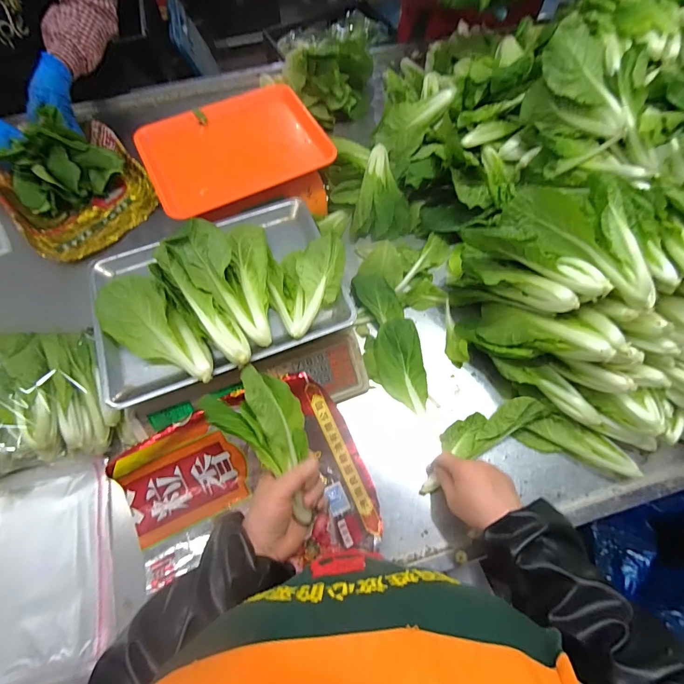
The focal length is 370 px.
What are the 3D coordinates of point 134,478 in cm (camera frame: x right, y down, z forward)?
(-28.2, 18.6, 50.2)

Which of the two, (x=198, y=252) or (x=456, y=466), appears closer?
(x=456, y=466)

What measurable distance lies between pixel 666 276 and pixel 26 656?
904 millimetres

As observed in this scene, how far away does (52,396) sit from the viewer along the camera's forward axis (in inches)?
19.31

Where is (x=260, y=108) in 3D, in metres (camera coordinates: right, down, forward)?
(-0.149, -0.425, 0.672)

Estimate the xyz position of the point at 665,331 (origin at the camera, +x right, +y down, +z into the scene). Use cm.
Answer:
(39.8, -1.3, 45.3)

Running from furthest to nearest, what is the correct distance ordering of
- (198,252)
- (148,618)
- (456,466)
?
(198,252) → (456,466) → (148,618)

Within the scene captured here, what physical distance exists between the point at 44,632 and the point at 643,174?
3.190 feet

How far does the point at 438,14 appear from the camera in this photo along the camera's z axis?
2.826 feet

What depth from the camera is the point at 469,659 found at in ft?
0.69

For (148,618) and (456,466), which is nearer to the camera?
(148,618)

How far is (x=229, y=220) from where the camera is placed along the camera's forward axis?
568 mm

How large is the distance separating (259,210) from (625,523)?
82.7 cm

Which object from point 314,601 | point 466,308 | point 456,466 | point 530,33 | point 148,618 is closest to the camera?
point 314,601

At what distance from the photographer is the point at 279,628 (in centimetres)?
24.5

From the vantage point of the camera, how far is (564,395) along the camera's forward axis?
1.688 ft

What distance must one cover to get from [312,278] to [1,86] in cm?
76.8

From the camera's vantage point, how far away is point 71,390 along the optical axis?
507mm

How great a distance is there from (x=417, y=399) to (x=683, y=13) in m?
0.68

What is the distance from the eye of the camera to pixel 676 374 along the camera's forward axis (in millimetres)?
485

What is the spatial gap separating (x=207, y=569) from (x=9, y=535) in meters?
0.36

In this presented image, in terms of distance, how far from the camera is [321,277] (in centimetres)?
51.6

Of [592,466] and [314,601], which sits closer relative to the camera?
[314,601]
